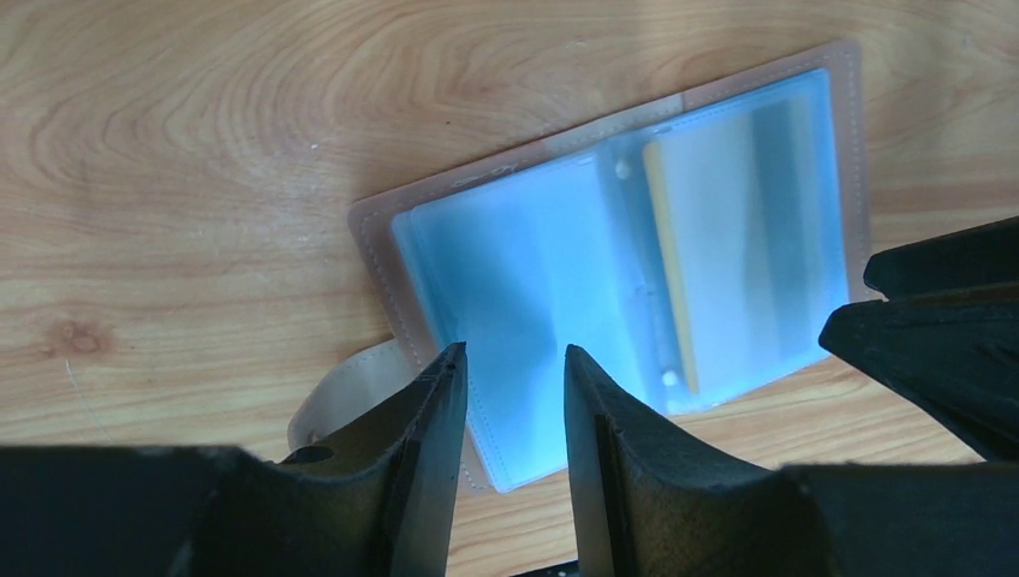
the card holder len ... 6.3 inches
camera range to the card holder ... 6.2 inches
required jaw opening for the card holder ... 4.0 inches
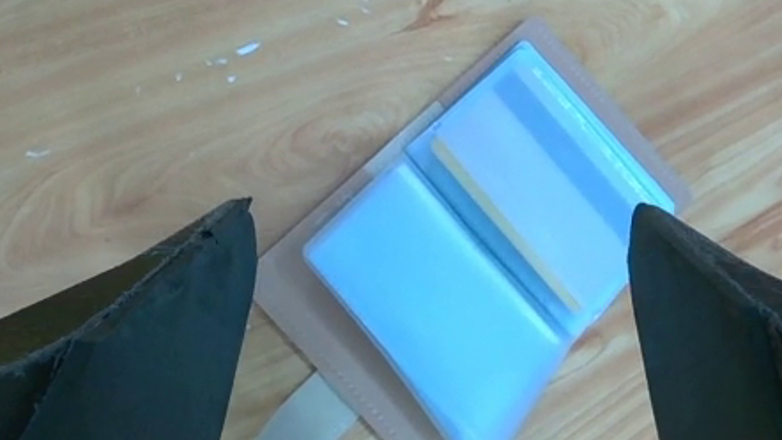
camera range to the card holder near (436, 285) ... 10.4 inches
